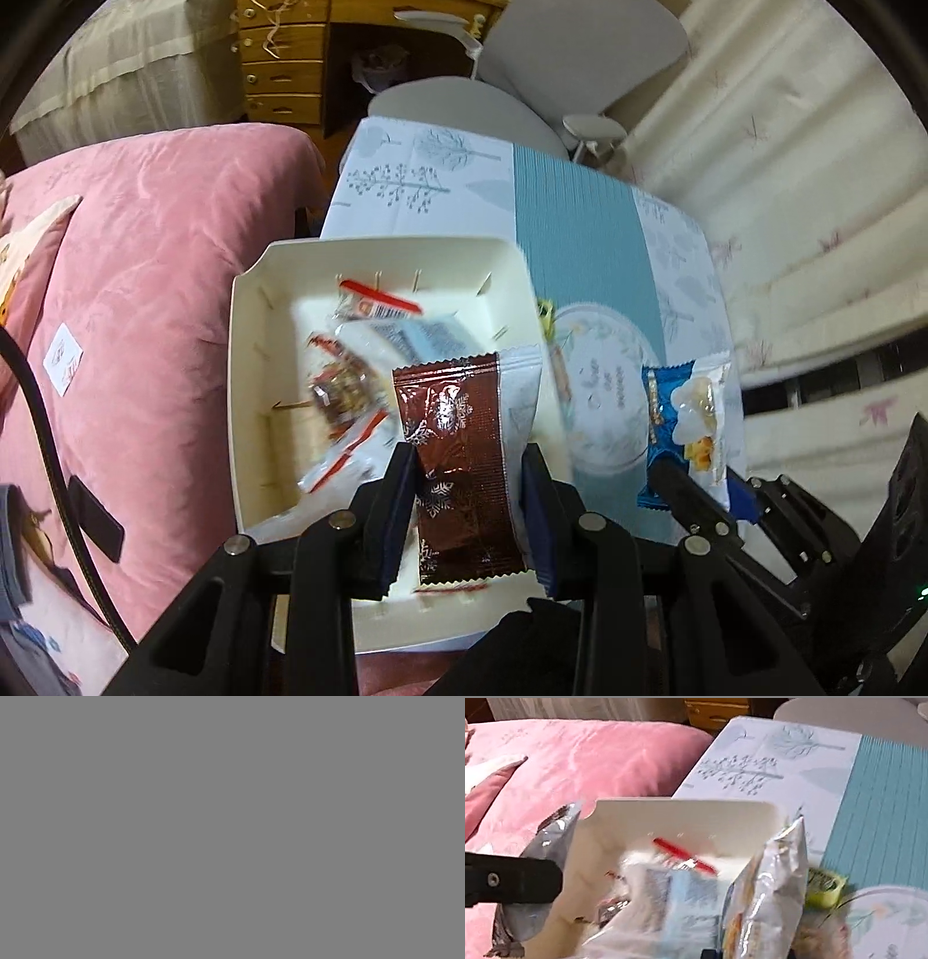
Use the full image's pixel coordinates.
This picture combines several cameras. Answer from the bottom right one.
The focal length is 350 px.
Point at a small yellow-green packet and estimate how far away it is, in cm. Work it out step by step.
Pixel: (824, 887)
Edges: (824, 911), (829, 869)
Apparent span = √((829 - 824)² + (911 - 869)²) = 42 px
Real span ≈ 4.4 cm
Distance = focal length · real span / apparent span = 350 · 4.4 / 42 = 36.7 cm
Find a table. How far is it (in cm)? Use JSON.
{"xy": [927, 818], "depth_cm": 41.2}
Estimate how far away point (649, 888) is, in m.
0.307
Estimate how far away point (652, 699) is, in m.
1.410
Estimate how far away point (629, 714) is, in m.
1.478
